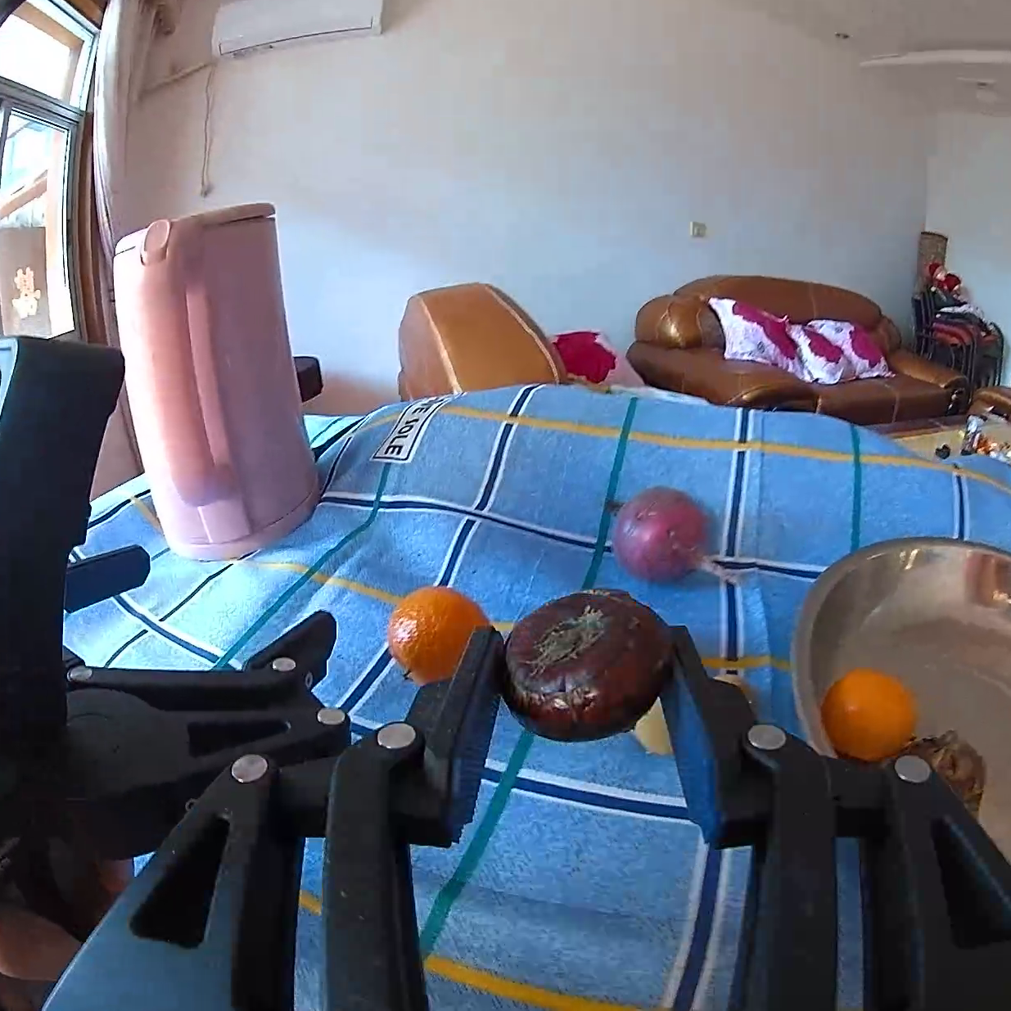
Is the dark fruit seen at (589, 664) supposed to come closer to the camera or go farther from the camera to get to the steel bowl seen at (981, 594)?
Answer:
Farther
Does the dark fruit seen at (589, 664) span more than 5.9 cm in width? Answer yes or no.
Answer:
No
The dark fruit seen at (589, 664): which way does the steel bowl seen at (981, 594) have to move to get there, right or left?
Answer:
Left
